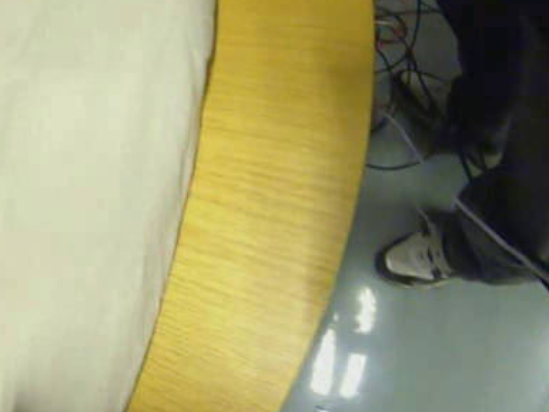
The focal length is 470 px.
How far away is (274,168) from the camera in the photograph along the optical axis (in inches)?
6.17

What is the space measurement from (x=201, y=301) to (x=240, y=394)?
3.8cm

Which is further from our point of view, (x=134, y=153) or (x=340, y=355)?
(x=340, y=355)

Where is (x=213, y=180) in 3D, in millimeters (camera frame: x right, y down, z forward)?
(-21, -10, 159)

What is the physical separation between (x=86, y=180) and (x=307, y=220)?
0.086 metres

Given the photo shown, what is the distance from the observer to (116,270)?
0.155 m

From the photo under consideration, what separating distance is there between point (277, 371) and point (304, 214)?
56 mm

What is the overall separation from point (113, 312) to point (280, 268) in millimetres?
62

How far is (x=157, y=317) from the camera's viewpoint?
150 mm

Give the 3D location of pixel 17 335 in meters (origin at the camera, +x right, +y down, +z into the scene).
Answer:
(-0.099, 0.060, 0.153)

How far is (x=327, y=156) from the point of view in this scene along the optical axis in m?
0.155

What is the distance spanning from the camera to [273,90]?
0.163 m

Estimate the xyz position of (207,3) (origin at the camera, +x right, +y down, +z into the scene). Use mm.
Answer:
(-17, -93, 174)

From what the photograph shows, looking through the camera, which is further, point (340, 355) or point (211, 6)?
point (340, 355)

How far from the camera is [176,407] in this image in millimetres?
141

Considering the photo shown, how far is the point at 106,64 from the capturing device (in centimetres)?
17.7

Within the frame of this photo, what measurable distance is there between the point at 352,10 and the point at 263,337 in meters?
0.137

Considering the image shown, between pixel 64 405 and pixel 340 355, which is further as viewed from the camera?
pixel 340 355

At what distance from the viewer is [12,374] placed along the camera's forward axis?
5.86 inches

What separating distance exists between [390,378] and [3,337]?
3.083 ft

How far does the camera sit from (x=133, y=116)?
0.169 metres
